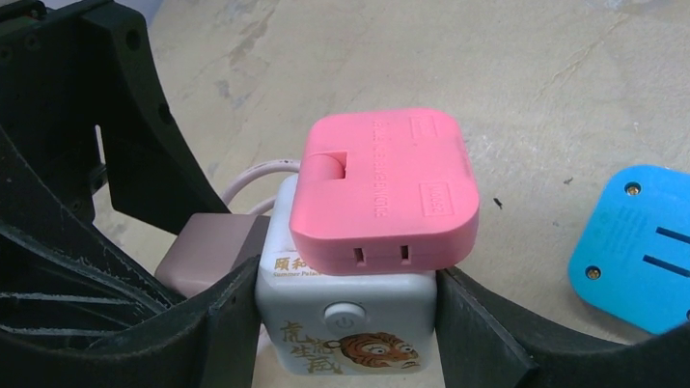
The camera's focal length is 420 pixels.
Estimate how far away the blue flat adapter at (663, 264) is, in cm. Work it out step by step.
Real size ~ 6.5 cm
Edges: (647, 331), (686, 174)
Size in pixels = sqrt((686 - 647)**2 + (331 - 174)**2) = 162 px
Distance from the camera = focal length * real size / size in pixels = 420 * 6.5 / 162 = 16.9 cm
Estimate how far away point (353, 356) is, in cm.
14.0
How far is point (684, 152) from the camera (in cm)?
18.4
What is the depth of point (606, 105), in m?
0.209
